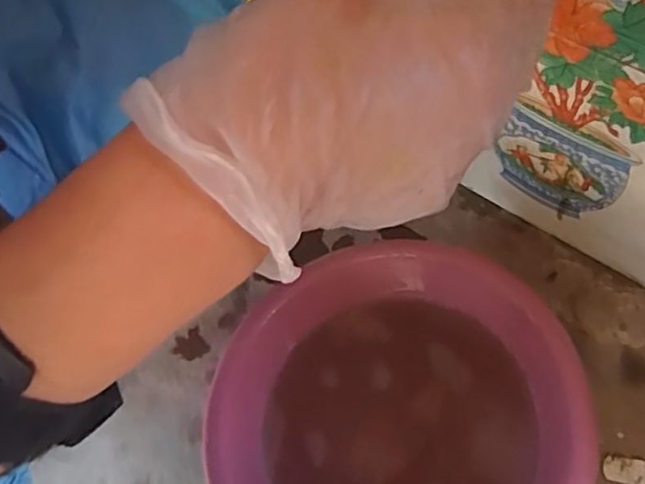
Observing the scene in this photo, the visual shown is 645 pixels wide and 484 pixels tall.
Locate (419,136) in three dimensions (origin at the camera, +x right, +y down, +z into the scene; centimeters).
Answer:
(2.6, -2.8, 16.4)

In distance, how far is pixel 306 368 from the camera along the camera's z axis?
27.10 inches

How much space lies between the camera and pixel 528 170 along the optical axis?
0.668 meters

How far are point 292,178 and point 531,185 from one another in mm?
586

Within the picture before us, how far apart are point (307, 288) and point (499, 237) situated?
10.26 inches

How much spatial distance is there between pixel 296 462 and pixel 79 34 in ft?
1.386

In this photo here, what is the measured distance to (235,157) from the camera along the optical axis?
5.79 inches

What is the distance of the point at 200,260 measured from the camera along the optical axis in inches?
6.21

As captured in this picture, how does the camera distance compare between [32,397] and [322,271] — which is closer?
[32,397]

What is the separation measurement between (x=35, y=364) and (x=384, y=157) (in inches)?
3.83

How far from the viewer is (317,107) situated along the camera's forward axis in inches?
5.93

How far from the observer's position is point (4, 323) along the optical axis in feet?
0.497

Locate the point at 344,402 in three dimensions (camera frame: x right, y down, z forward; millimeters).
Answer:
(25, 165, 663)

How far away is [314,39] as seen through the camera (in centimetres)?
15.3

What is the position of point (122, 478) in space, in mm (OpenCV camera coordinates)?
(-208, 248, 698)

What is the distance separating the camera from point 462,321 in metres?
0.700

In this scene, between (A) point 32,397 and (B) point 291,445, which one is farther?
(B) point 291,445

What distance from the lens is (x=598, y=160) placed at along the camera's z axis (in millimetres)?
577

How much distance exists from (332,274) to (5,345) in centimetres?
51.3

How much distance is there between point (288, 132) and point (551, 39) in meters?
0.422
